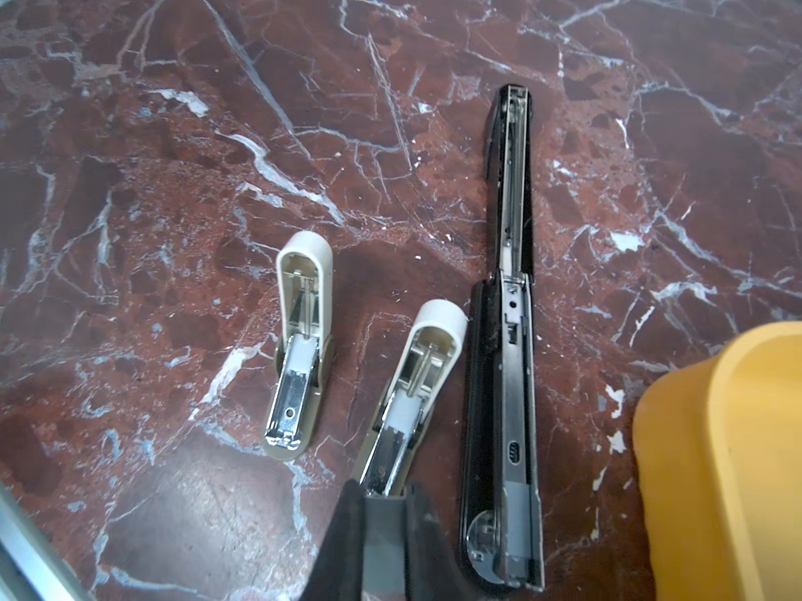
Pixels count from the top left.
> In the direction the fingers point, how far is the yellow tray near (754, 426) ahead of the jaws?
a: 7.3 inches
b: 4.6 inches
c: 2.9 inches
c
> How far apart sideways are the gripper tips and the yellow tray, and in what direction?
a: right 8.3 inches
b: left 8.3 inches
a
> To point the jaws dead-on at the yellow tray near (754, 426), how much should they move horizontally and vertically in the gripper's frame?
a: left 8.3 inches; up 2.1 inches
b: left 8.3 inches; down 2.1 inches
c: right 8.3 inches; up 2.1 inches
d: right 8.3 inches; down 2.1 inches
d
